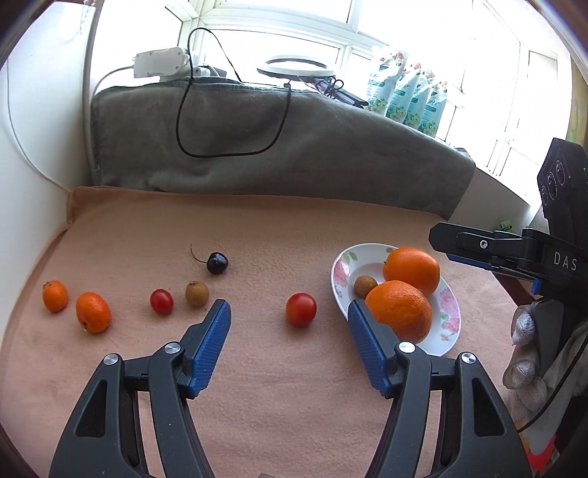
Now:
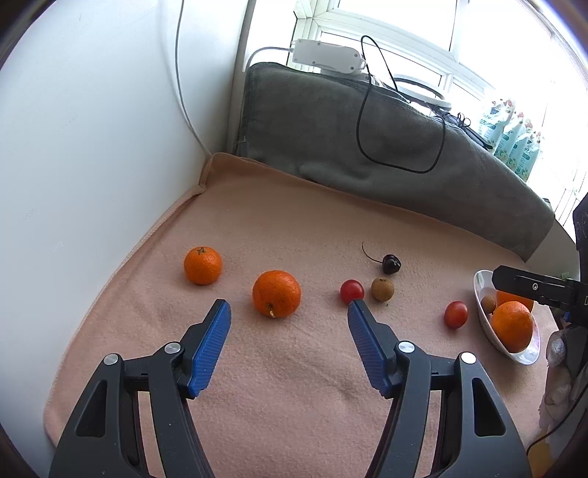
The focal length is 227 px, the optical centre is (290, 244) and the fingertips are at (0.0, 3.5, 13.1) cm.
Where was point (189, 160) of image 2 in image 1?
[50, 203]
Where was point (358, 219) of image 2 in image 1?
[198, 220]
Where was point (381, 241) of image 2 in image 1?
[218, 238]
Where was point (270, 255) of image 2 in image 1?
[103, 276]
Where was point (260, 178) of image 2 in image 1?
[114, 201]
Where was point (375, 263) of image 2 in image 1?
[202, 265]
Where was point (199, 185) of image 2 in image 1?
[66, 221]
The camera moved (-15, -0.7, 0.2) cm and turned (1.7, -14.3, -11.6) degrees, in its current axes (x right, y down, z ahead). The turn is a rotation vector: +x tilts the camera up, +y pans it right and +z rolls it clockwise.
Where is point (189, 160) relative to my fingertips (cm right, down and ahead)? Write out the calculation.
Same point in image 1: (50, 203)
Lens distortion: too large to triangulate
Depth by eye: about 26.8 cm
Right of the camera: about -13.6 cm
Down from the camera: about -11.3 cm
Offset = (right, down, depth) - fingertips = (-13.6, -11.3, 26.8) - (0.0, 3.5, 13.1) = (-13.6, -14.8, 13.7) cm
Would closing now pinch that exact spot? no
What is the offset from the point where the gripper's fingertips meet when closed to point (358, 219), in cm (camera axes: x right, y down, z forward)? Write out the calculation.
Same point in image 1: (198, 220)
Lens distortion: too large to triangulate
Depth by eye: about 33.6 cm
Right of the camera: about 10.4 cm
Down from the camera: about -3.8 cm
Offset = (right, down, depth) - fingertips = (10.4, -3.8, 33.6) - (0.0, 3.5, 13.1) = (10.4, -7.3, 20.5) cm
Would closing now pinch that exact spot? no
